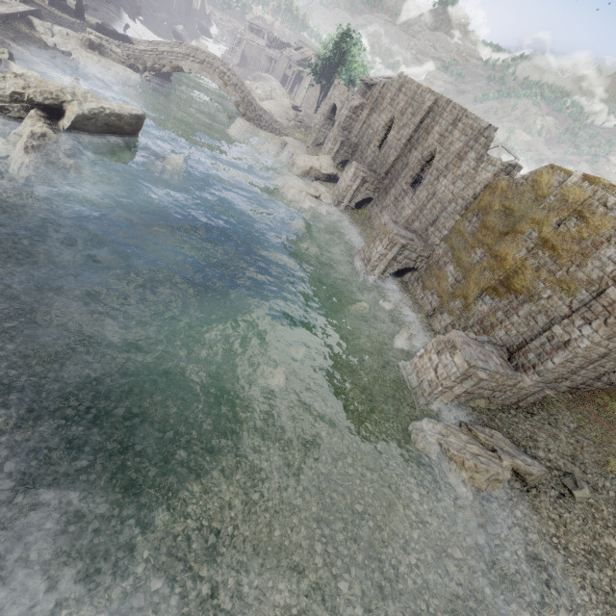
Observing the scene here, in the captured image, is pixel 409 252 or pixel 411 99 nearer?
pixel 409 252

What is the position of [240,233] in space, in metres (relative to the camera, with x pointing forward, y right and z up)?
(19.34, -4.26, 4.68)

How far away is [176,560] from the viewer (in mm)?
6773

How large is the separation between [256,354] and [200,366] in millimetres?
2318

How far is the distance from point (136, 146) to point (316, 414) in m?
19.8

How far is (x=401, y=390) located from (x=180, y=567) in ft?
33.1

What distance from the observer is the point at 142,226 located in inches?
619

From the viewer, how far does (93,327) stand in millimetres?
10195

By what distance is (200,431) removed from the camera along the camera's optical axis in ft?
30.1

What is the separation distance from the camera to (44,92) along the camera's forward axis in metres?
14.4

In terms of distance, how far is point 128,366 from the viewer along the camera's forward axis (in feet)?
32.1

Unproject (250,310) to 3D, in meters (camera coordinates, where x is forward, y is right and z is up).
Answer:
(14.52, -2.70, -0.11)

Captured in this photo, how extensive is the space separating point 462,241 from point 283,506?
16.3 metres

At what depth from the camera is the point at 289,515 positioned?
8.44 metres

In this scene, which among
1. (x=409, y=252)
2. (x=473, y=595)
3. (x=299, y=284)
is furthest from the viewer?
(x=409, y=252)

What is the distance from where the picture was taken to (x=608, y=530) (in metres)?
11.0

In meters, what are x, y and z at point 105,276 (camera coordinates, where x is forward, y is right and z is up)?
(12.18, -8.01, 1.24)

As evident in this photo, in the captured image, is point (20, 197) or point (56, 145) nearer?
point (20, 197)

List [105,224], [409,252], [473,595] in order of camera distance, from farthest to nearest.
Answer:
[409,252] > [105,224] > [473,595]

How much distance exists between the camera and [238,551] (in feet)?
24.2

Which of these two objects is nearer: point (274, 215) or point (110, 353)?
point (110, 353)

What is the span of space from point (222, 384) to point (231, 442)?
7.14 ft

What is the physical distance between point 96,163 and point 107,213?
16.3ft
